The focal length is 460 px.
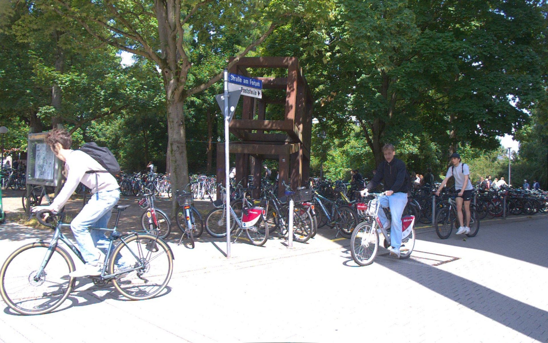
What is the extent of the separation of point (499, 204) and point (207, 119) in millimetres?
29096

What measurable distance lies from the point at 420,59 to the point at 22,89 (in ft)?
46.3

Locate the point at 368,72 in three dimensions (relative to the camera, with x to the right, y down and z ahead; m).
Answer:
(2.63, -2.69, 13.54)

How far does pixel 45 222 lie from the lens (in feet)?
35.2

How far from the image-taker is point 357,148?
36.6 meters

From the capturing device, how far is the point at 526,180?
38.4m

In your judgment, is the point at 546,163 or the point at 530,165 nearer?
the point at 546,163

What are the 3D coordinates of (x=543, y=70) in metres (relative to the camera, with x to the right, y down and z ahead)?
(9.03, -3.19, 15.69)

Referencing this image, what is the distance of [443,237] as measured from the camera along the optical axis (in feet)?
34.9

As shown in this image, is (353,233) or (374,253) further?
(353,233)

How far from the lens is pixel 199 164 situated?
146ft

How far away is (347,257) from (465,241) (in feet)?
12.9

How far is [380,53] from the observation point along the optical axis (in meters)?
9.31

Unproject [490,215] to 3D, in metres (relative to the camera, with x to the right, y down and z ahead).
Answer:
(8.50, 1.79, 18.49)

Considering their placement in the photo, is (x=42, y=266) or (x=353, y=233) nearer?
(x=42, y=266)

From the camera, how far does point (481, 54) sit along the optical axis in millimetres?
13035

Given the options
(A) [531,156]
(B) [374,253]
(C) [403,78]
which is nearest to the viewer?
(B) [374,253]

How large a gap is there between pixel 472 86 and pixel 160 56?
29.7 ft

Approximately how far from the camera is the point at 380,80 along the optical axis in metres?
15.4

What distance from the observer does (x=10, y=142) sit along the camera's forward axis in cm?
4023

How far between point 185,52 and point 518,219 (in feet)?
44.7

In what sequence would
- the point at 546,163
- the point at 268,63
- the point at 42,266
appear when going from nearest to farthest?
the point at 42,266 → the point at 268,63 → the point at 546,163

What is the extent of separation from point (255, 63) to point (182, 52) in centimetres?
515
